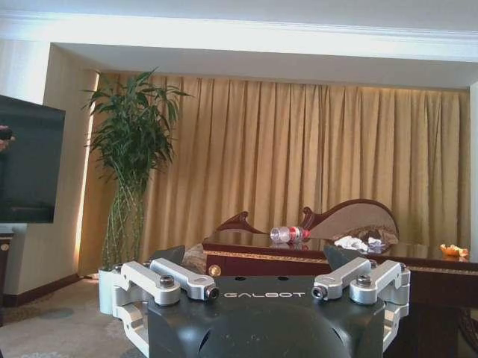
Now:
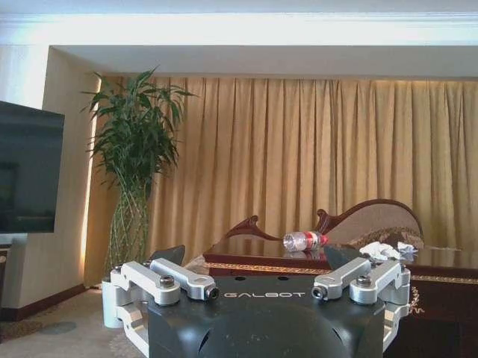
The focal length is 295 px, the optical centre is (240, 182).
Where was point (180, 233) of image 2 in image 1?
[173, 226]
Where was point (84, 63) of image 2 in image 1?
[84, 60]
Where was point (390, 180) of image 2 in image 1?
[372, 181]
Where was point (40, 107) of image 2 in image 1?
[41, 102]
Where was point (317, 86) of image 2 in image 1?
[307, 91]
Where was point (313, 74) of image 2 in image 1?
[303, 79]
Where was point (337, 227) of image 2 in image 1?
[321, 224]
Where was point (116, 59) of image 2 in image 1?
[115, 57]
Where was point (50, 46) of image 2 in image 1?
[51, 43]
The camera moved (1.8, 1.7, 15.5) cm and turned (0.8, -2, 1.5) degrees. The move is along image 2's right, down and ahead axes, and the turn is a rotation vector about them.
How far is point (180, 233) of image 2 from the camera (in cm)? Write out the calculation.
Same point in image 1: (173, 226)
Lens distortion: small
Without the rotation = (173, 226) rotated by (-0.8, 2, -1.5) degrees = (185, 231)
Shift in x = 185 - 180 = 5 px, too small to triangulate
Depth ≈ 300.9 cm
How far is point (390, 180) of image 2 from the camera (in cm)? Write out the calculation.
Same point in image 1: (372, 181)
Lens distortion: small
Without the rotation = (372, 181) rotated by (-0.8, 2, -1.5) degrees = (385, 181)
Shift in x = 385 - 390 = -5 px, too small to triangulate
Depth ≈ 295.0 cm
